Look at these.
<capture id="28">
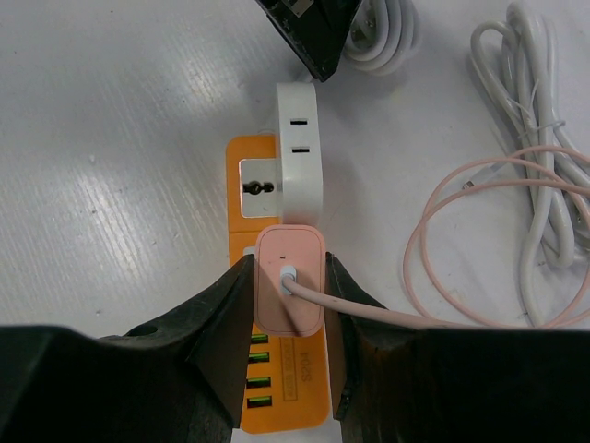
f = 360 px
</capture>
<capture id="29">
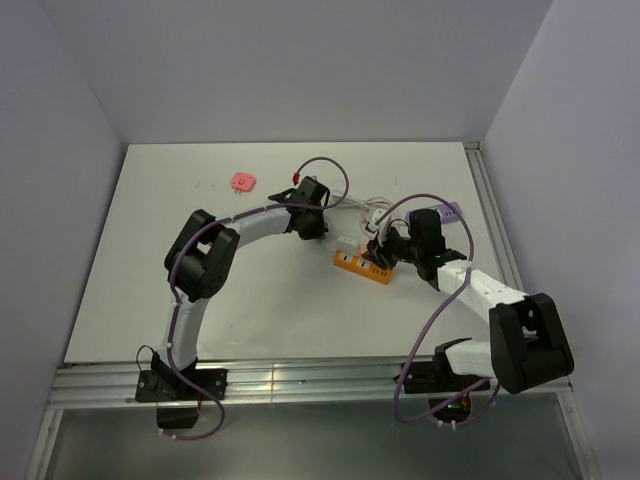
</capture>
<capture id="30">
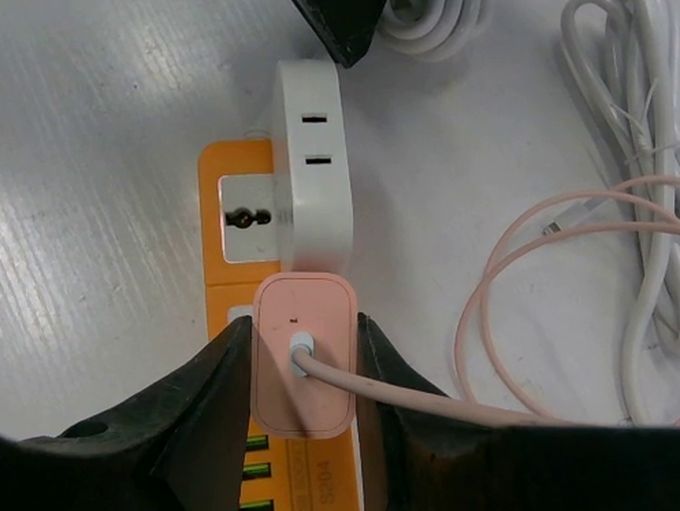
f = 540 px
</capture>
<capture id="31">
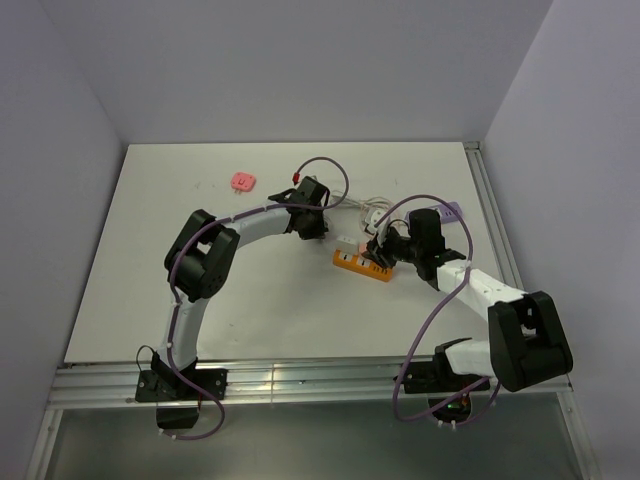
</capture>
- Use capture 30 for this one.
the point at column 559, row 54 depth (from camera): 276 mm.
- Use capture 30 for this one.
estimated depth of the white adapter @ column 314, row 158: 152 mm.
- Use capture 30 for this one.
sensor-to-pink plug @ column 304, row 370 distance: 103 mm.
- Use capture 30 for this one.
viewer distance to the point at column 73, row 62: 230 mm.
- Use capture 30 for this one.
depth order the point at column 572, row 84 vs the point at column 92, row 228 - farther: The point at column 572, row 84.
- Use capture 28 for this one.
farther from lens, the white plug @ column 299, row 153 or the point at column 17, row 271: The point at column 17, row 271.
